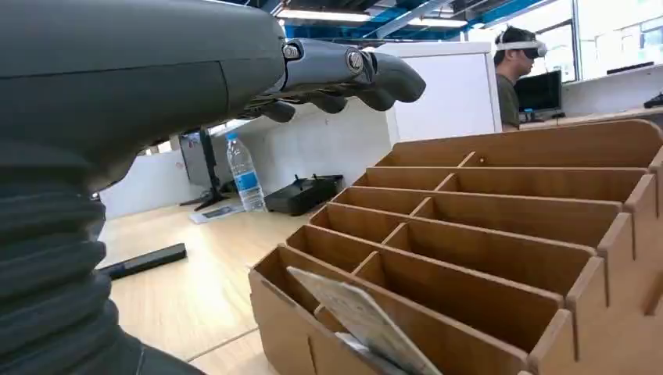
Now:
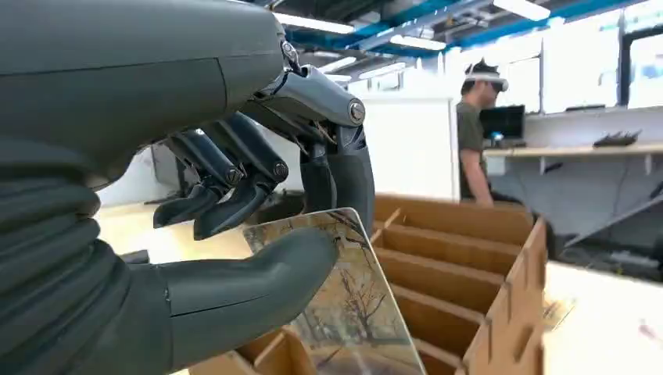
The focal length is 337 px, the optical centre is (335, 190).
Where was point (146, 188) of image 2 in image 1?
[180, 190]
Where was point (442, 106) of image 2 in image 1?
[479, 59]
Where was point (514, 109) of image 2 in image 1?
[551, 77]
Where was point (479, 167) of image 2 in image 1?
hidden
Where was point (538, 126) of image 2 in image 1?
[578, 92]
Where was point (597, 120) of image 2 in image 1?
[647, 78]
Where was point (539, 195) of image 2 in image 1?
hidden
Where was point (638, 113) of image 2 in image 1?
out of view
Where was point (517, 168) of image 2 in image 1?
hidden
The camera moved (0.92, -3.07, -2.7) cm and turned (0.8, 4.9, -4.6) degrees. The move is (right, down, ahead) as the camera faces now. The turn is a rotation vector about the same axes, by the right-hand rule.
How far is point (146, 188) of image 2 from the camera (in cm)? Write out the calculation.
Same point in image 1: (180, 190)
Lens distortion: small
Without the rotation = (180, 190) rotated by (-0.8, -4.9, 4.6) degrees = (144, 181)
Parallax in y = 181 - 188 = -7 px, too small to triangulate
Estimated depth: about 141.8 cm
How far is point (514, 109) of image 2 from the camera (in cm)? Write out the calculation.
Same point in image 1: (551, 77)
Lens distortion: small
Without the rotation = (551, 77) rotated by (-0.8, -4.9, 4.6) degrees = (519, 103)
Parallax in y = 103 - 109 = -6 px, too small to triangulate
Estimated depth: about 219.1 cm
